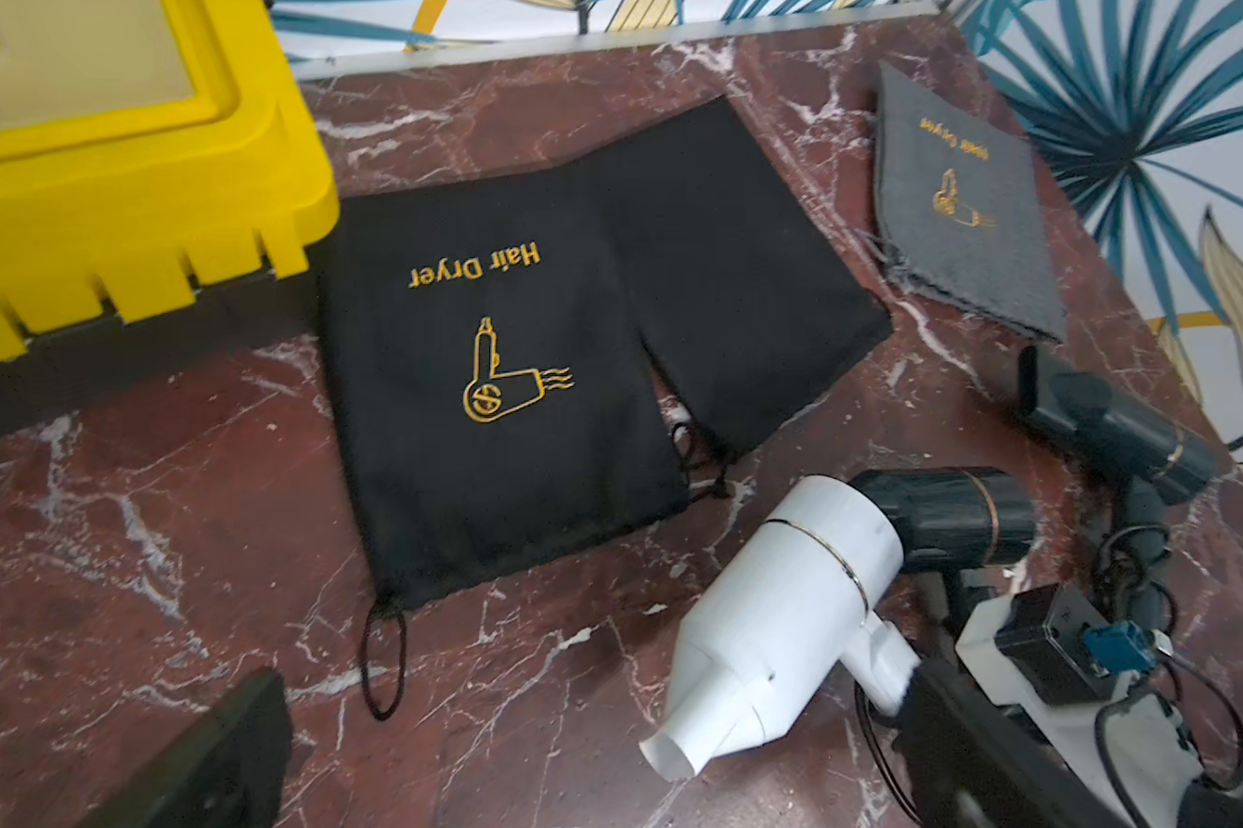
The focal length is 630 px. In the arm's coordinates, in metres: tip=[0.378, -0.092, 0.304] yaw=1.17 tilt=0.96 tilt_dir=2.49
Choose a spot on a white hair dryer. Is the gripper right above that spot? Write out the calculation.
White hair dryer: pixel (777, 611)
Where the gripper would land: (422, 668)
Error right in the image ≈ 0.156 m
Error up in the image ≈ 0.024 m
Image right, in the arm's axes = (cos(yaw), sin(yaw)) = (cos(1.17), sin(1.17)) = (0.390, 0.921)
Image up, in the arm's axes = (-sin(yaw), cos(yaw)) = (-0.921, 0.390)
Move = error right × image right + error up × image up = 0.156 × (0.390, 0.921) + 0.024 × (-0.921, 0.390) = (0.039, 0.153) m
Target = tip + move = (0.378, -0.092) + (0.039, 0.153) = (0.417, 0.061) m
Length of the move = √(0.039² + 0.153²) = 0.158 m
Lined up (within 0.02 m)? 0.158 ≥ 0.02, so no
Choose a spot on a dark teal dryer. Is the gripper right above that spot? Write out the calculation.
Dark teal dryer: pixel (951, 510)
Where the gripper would land: (422, 668)
Error right in the image ≈ 0.326 m
Error up in the image ≈ 0.086 m
Image right, in the arm's axes = (cos(yaw), sin(yaw)) = (cos(1.17), sin(1.17)) = (0.390, 0.921)
Image up, in the arm's axes = (-sin(yaw), cos(yaw)) = (-0.921, 0.390)
Move = error right × image right + error up × image up = 0.326 × (0.390, 0.921) + 0.086 × (-0.921, 0.390) = (0.048, 0.334) m
Target = tip + move = (0.378, -0.092) + (0.048, 0.334) = (0.426, 0.242) m
Length of the move = √(0.048² + 0.334²) = 0.337 m
Lined up (within 0.02 m)? 0.337 ≥ 0.02, so no
